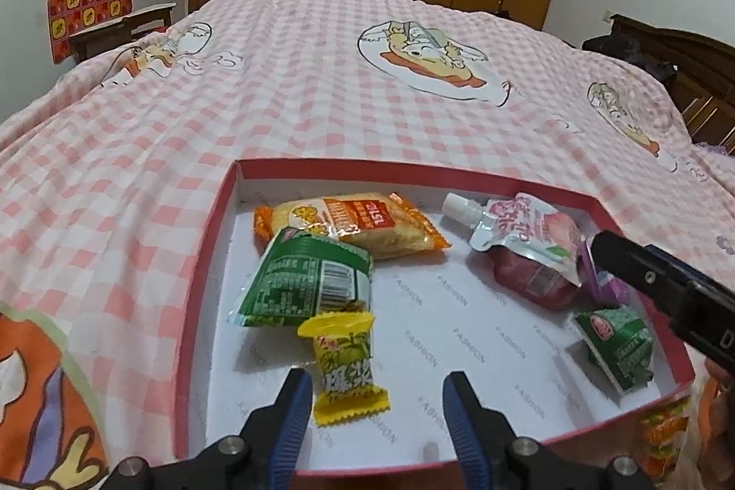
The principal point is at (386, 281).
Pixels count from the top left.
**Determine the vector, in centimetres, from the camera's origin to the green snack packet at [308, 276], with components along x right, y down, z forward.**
(-2.6, -0.5, 13.8)

